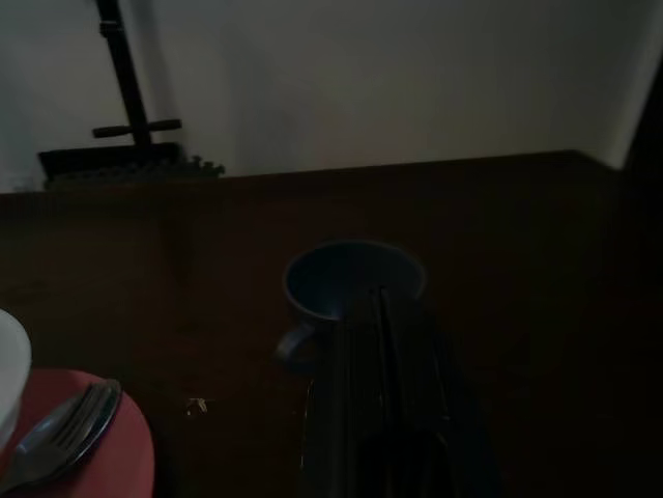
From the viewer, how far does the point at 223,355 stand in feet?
0.952

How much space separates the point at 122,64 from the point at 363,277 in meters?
0.936

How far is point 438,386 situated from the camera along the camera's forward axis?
2.73 inches

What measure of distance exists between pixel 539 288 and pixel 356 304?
0.310 m

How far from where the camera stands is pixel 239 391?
26.4 cm

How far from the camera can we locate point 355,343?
0.257ft

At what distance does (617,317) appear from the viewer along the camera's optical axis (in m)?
0.321

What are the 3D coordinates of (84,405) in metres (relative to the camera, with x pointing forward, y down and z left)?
(0.247, 0.095, 0.147)

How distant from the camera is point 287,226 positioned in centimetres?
45.3

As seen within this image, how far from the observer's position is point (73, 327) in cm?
32.2

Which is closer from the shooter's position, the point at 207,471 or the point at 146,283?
the point at 207,471

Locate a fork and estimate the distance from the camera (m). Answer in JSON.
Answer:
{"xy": [76, 430], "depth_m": 0.232}

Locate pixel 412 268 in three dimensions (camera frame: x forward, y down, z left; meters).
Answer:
(0.252, 0.015, -0.047)

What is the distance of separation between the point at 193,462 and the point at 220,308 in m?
0.131

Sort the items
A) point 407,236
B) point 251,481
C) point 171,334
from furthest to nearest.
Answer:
point 407,236
point 171,334
point 251,481

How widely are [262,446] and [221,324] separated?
11.0 centimetres

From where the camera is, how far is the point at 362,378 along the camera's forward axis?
7.1 cm

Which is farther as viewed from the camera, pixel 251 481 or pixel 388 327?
pixel 251 481
